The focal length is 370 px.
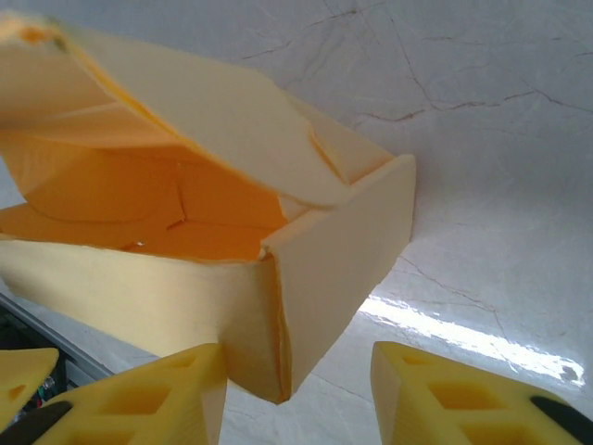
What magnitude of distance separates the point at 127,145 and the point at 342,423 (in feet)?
0.605

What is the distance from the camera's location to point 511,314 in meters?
0.146

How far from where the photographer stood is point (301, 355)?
93 millimetres

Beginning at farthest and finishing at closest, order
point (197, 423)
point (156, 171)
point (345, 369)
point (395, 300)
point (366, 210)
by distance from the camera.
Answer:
point (156, 171) > point (345, 369) > point (395, 300) > point (366, 210) > point (197, 423)

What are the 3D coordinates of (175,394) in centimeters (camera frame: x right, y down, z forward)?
(-2.1, 3.1, 6.6)

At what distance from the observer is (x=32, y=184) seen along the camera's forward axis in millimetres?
161

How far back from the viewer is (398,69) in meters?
0.155

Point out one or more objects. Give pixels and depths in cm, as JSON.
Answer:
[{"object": "end wall", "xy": [343, 250], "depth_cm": 10.5}]

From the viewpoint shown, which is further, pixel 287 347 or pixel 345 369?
pixel 345 369

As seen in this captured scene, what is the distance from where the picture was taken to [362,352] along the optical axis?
0.186 meters

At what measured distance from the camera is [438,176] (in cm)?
15.4

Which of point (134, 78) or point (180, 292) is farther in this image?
point (180, 292)

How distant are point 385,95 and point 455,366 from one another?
122 mm

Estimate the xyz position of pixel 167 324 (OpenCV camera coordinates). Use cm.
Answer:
(-3.5, 2.9, 10.3)

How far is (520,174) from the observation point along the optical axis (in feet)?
0.451

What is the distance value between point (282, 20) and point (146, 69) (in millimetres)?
132

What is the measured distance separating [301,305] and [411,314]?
9.9cm

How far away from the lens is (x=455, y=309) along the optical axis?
158 mm
